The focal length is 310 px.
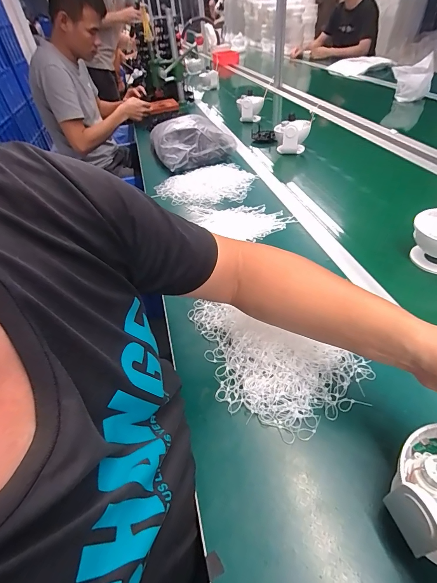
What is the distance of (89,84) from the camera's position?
144.5 cm

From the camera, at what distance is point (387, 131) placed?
1145 mm

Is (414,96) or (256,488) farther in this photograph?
(414,96)

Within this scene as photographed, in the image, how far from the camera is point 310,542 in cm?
31.0

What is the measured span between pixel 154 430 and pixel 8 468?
16.3 centimetres

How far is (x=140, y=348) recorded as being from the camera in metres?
0.291

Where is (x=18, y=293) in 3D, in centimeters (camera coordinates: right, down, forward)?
(-12.2, 0.2, 18.7)

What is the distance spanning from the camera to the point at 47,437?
0.181 meters

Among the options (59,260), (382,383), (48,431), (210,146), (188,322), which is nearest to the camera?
(48,431)

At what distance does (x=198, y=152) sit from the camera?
3.321ft

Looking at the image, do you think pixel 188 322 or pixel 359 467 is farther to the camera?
pixel 188 322

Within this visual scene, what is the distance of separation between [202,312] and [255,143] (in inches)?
35.43

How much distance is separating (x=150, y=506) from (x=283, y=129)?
106.4 centimetres

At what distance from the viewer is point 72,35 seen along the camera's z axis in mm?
1217

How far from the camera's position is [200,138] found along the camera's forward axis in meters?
1.026

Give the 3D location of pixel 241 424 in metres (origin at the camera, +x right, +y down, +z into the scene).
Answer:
(0.030, 0.176, 0.403)

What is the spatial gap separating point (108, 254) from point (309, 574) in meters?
0.352

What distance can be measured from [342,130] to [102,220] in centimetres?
131.5

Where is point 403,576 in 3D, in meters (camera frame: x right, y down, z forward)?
(0.173, 0.267, 0.283)

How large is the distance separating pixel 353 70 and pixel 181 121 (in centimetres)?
151.9

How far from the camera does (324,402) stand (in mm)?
405

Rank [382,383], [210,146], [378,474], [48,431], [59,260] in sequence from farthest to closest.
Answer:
1. [210,146]
2. [382,383]
3. [378,474]
4. [59,260]
5. [48,431]

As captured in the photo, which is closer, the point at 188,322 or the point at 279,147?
the point at 188,322
